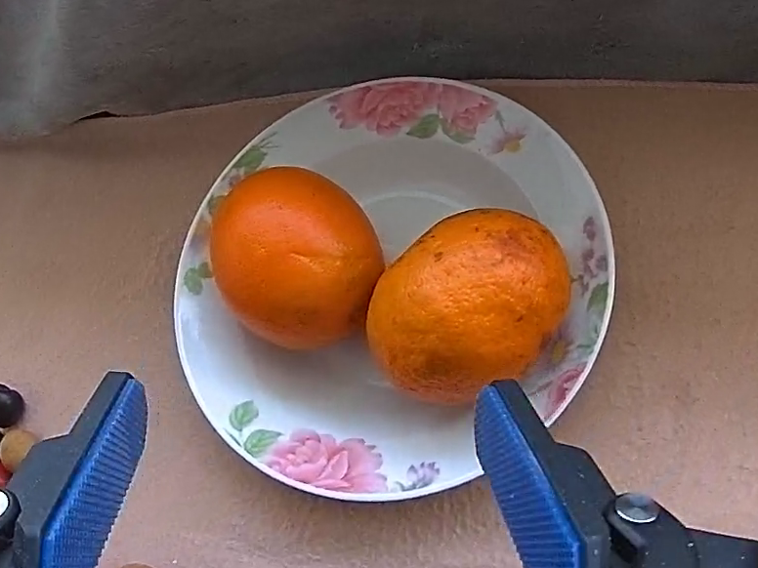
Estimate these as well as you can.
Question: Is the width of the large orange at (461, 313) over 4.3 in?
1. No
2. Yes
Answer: 1

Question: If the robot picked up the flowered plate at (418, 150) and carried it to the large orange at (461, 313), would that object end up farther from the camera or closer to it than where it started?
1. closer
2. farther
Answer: 1

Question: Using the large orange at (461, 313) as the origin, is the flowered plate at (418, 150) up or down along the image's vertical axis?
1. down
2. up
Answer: 2

